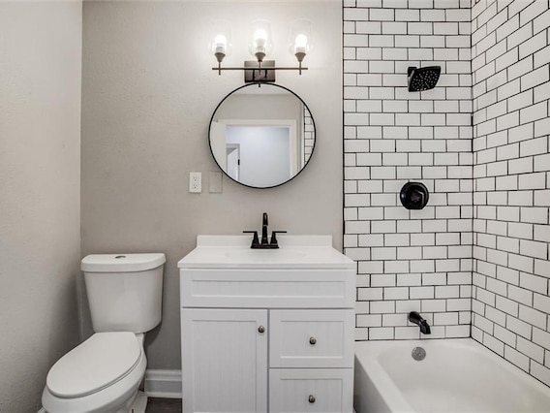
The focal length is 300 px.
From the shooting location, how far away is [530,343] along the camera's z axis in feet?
4.54

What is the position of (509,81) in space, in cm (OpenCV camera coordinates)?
(117, -62, 147)

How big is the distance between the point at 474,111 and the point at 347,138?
0.75 metres

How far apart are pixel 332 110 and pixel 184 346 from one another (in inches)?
58.1

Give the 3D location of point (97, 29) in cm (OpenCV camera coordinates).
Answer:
(-105, -105, 179)

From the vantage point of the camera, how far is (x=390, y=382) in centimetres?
132

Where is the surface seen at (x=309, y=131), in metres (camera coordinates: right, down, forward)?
(0.20, -0.44, 1.77)

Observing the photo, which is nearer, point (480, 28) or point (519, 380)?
point (519, 380)

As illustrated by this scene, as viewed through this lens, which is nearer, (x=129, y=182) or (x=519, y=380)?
(x=519, y=380)

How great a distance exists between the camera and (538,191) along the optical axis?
1.32 m

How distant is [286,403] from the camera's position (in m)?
1.34

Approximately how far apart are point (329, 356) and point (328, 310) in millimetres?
203

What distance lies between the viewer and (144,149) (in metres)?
1.80

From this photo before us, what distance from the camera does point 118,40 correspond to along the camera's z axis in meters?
1.80

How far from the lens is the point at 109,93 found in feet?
5.89

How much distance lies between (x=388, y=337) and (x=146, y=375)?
57.7 inches

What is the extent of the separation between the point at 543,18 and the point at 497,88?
0.33 metres

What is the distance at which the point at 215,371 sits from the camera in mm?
1342

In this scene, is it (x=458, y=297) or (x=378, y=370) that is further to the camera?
(x=458, y=297)

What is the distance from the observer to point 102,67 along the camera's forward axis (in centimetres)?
180
